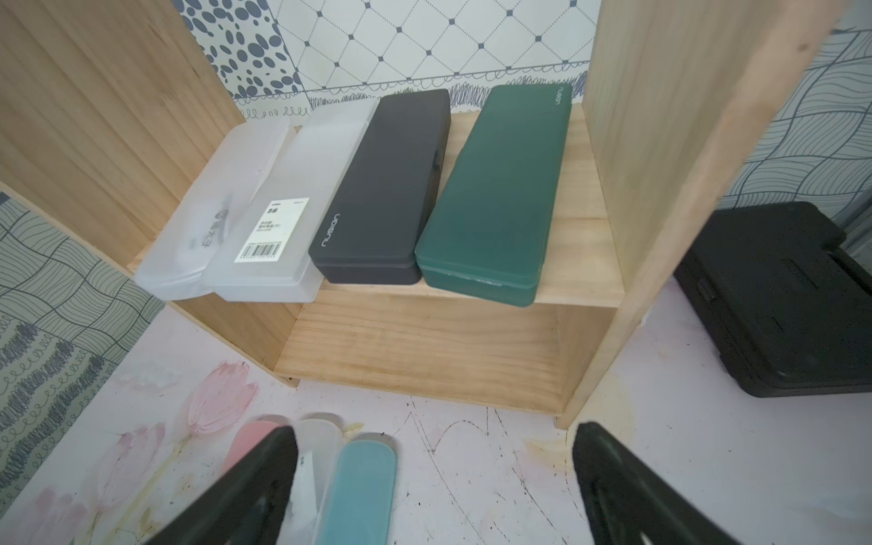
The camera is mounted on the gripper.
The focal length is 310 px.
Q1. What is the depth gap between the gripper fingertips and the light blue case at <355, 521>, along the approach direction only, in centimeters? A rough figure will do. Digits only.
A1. 12

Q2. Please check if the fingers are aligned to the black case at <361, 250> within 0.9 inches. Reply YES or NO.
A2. NO

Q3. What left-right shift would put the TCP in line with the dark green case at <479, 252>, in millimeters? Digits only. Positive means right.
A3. 25

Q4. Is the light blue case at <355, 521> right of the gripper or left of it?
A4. left

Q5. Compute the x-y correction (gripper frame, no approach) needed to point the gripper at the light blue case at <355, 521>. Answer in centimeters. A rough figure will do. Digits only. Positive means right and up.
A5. [-9, -30]

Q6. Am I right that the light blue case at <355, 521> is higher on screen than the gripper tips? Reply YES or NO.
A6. NO

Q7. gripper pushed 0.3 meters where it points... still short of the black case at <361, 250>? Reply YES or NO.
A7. NO

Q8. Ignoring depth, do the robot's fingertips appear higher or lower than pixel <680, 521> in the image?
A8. higher

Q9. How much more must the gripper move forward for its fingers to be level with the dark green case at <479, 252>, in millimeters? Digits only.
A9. 91

